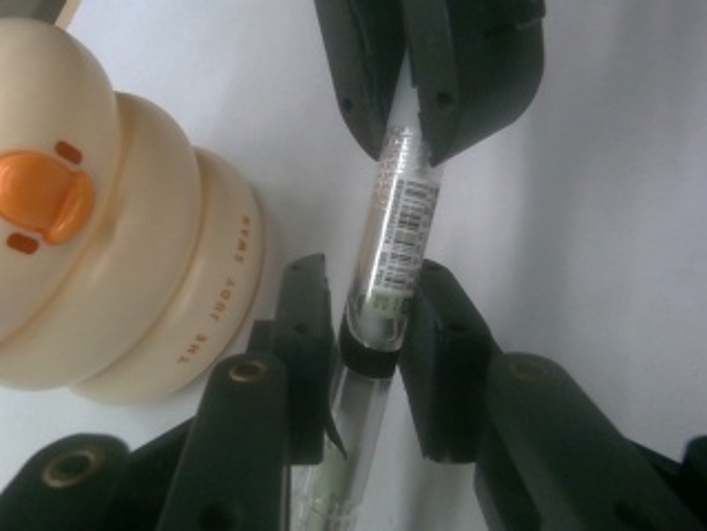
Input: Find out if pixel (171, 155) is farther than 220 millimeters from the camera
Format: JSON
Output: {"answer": false}
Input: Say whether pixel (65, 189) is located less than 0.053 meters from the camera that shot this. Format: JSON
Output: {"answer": false}
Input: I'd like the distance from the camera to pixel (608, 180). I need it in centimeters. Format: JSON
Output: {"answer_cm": 13.5}
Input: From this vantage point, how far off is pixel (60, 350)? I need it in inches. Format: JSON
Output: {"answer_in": 4.9}
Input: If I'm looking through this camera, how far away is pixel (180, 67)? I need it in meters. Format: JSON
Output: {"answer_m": 0.258}
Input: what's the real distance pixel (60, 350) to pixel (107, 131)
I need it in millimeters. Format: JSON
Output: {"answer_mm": 60}
